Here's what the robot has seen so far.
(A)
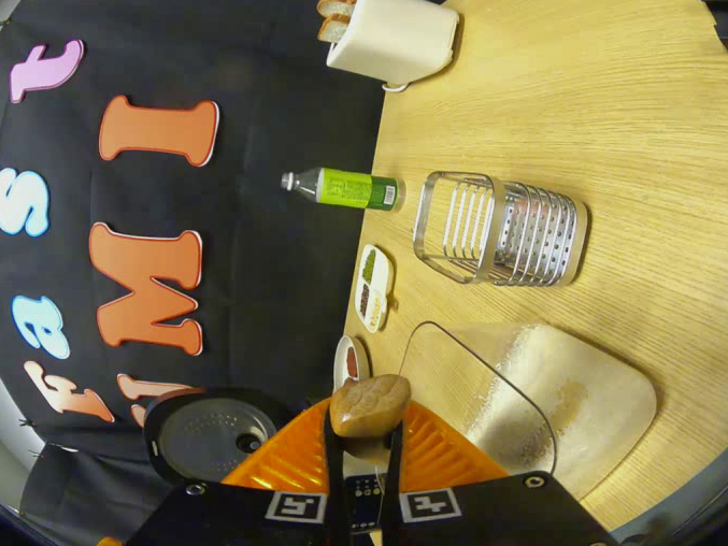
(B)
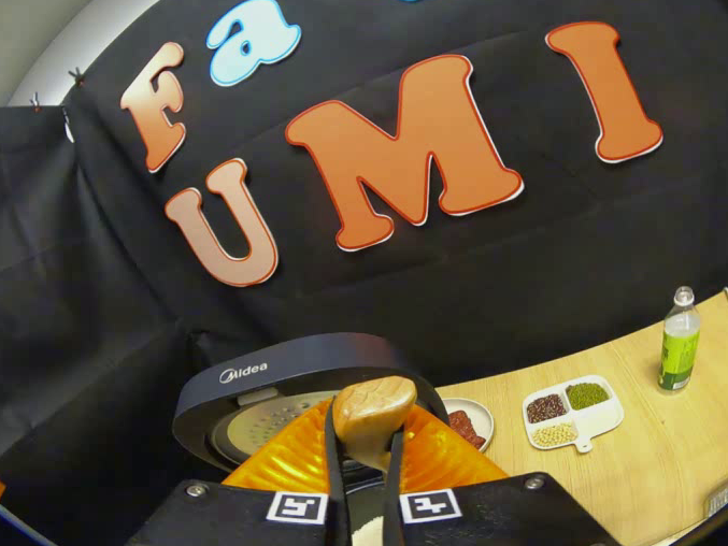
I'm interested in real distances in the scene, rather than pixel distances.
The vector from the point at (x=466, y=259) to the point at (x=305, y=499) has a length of 62 centimeters.
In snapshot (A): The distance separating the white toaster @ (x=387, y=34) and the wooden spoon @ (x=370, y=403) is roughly 45 centimeters.
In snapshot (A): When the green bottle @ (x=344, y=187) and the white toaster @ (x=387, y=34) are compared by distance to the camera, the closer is the white toaster.
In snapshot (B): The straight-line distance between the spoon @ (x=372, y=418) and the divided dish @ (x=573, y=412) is 56 centimeters.
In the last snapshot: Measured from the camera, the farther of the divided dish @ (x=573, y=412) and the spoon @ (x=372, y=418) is the divided dish.
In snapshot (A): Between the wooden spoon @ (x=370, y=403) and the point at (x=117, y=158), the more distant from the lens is the point at (x=117, y=158).
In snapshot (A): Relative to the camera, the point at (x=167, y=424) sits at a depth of 38 centimeters.
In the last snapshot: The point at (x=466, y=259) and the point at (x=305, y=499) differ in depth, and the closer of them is the point at (x=305, y=499).
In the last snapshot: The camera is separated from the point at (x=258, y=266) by 81 centimeters.
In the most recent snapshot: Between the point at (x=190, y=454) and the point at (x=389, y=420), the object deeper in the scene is the point at (x=190, y=454).
